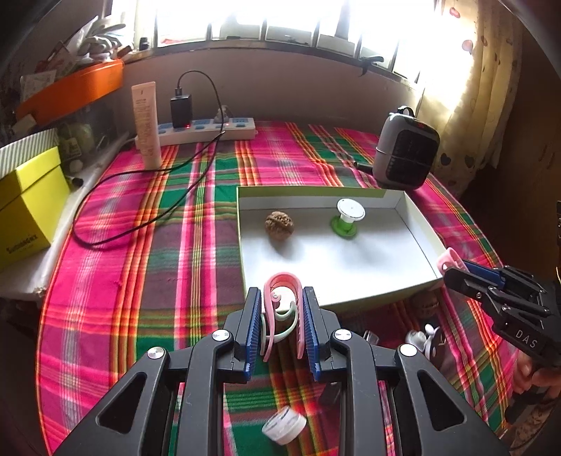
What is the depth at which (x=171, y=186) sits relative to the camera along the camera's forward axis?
0.277 metres

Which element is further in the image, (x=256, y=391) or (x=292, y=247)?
(x=292, y=247)

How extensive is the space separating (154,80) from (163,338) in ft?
1.874

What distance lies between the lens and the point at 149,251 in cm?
20.5

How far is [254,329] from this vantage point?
0.089 meters

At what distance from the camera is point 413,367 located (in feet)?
0.179

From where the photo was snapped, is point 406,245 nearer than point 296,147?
Yes

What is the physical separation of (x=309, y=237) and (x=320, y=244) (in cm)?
1.6

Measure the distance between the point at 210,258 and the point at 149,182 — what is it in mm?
180

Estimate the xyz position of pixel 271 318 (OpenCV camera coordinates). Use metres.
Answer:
(-0.005, 0.041, 0.106)

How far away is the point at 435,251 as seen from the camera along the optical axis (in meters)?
0.228

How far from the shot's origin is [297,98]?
50.3cm

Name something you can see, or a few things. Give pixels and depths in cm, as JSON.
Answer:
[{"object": "white-and-green spool", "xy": [347, 218], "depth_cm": 23.8}, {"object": "walnut", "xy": [279, 225], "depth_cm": 21.9}, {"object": "white cap", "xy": [284, 424], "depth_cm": 10.1}, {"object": "cream tube", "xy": [146, 123], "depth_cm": 24.5}, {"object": "power strip", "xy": [207, 130], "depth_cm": 36.7}, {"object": "white box", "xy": [417, 225], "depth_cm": 26.0}]

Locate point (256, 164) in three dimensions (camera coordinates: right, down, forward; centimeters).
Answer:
(-3.9, -11.8, 33.1)

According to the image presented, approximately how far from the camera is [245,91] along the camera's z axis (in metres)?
0.462

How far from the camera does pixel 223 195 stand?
0.273m

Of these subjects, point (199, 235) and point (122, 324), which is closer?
point (122, 324)

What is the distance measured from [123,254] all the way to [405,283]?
322 millimetres
